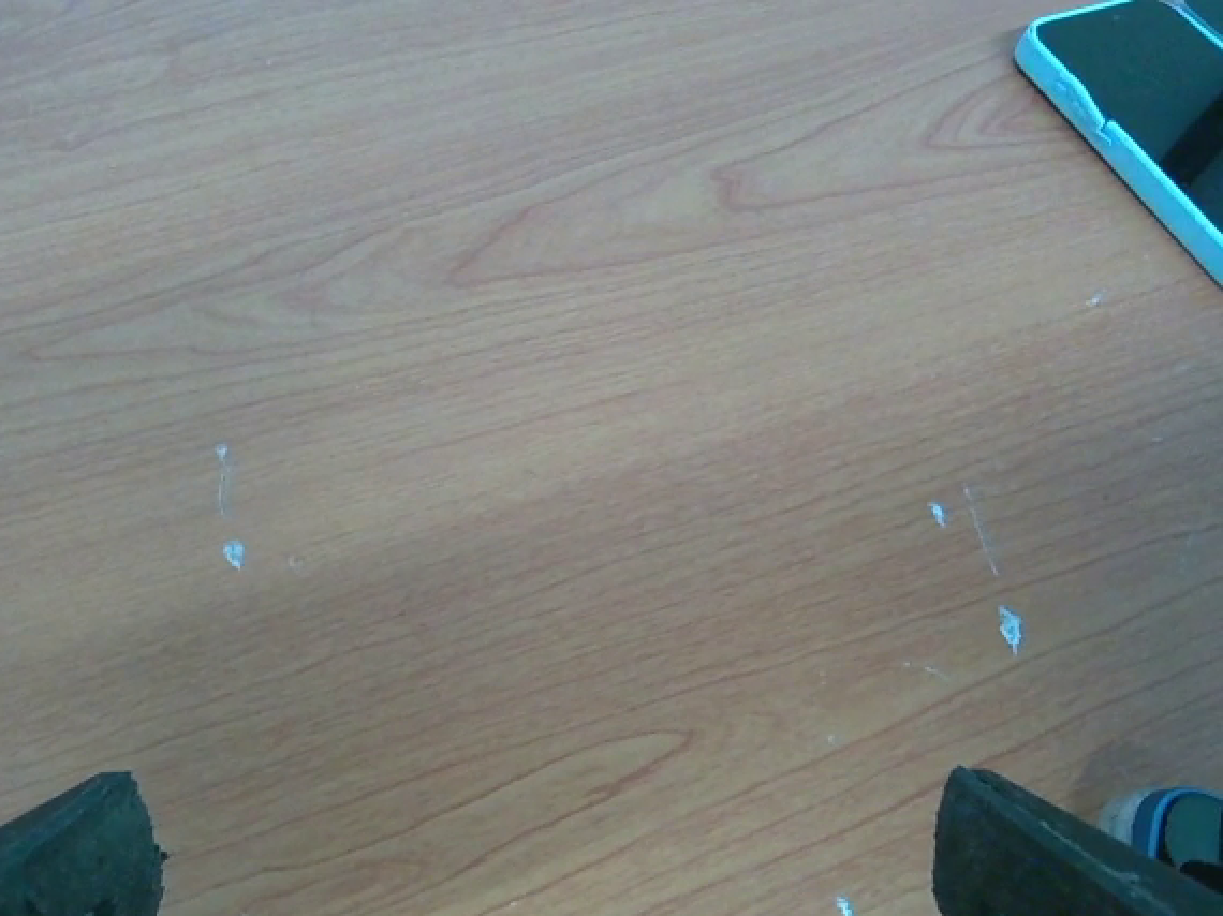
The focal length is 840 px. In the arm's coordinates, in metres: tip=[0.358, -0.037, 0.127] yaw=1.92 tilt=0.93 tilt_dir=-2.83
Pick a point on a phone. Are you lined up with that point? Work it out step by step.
Phone: at (1129, 69)
Going straight down, the gripper lands at: (512, 902)
Offset right in the image ≈ 0.241 m
Offset up in the image ≈ 0.302 m
Image right, in the arm's axes = (cos(yaw), sin(yaw)) = (cos(1.92), sin(1.92)) = (-0.342, 0.940)
Image up, in the arm's axes = (-sin(yaw), cos(yaw)) = (-0.940, -0.342)
Move = offset right × image right + offset up × image up = 0.241 × (-0.342, 0.940) + 0.302 × (-0.940, -0.342) = (-0.366, 0.123) m
Target = tip + move = (0.358, -0.037) + (-0.366, 0.123) = (-0.008, 0.086) m
Length of the move = √((-0.366)² + 0.123²) = 0.386 m
Lined up (within 0.02 m)? 0.386 ≥ 0.02, so no
